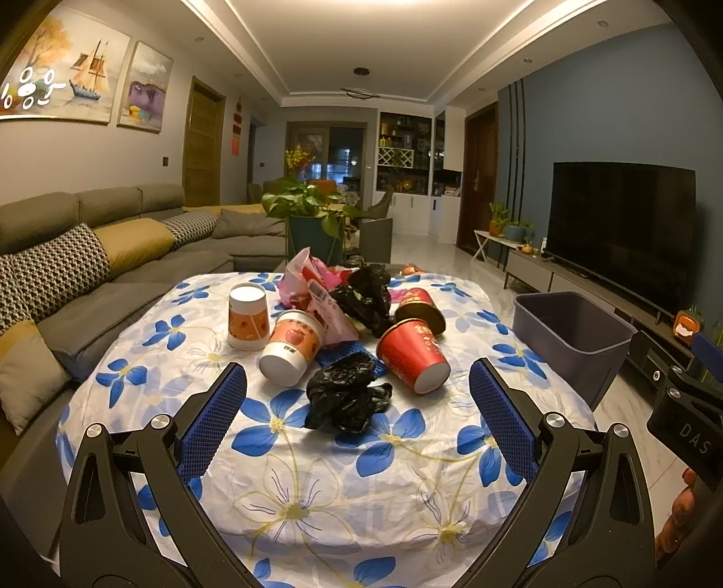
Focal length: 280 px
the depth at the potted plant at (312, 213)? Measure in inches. 29.0 in
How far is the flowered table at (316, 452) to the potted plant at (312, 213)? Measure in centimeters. 63.0 cm
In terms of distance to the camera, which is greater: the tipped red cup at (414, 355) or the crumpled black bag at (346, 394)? the tipped red cup
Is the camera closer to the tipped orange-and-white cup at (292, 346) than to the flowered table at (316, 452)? nope
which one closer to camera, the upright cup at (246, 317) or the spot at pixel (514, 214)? the upright cup at (246, 317)
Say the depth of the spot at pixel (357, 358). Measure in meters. 0.288 m
